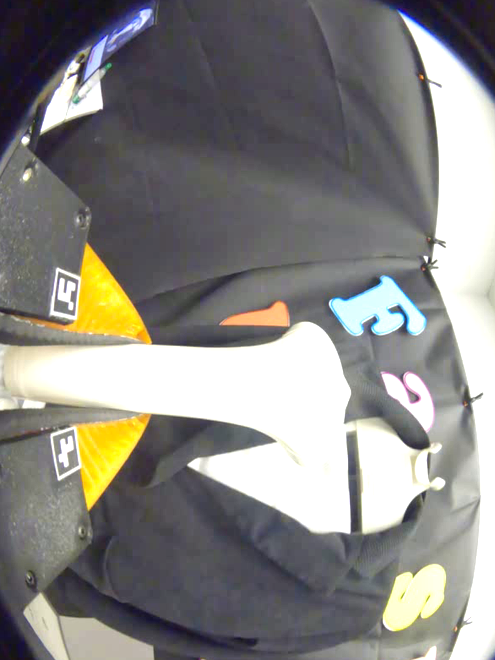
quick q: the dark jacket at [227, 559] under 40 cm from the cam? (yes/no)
yes
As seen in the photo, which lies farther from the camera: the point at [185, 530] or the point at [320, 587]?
point at [185, 530]
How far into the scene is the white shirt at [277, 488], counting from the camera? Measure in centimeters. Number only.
24.1
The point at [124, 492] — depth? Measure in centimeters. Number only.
23.9
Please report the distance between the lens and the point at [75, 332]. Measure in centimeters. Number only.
7.3
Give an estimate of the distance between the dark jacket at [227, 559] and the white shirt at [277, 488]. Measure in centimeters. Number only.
9.8
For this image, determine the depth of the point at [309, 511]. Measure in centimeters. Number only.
21.8
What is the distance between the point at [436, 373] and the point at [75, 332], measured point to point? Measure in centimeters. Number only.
97.9
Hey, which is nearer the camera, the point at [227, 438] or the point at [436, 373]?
point at [227, 438]
